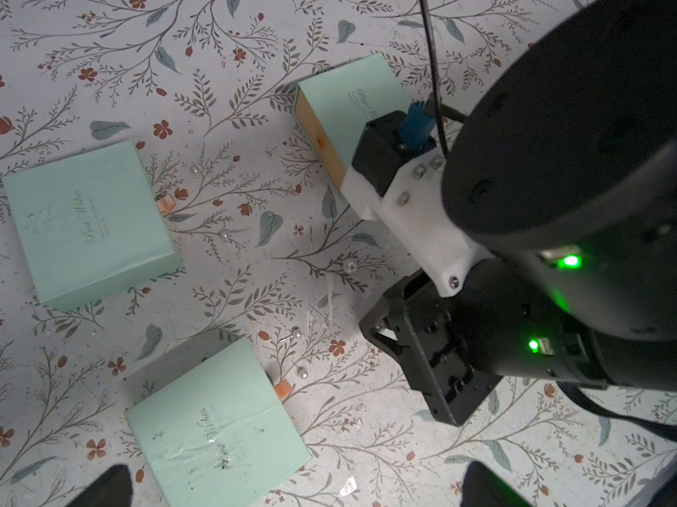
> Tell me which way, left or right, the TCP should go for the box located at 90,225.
Left, as far as I can tell.
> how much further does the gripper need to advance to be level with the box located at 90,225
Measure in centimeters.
It's 16.8 centimeters.
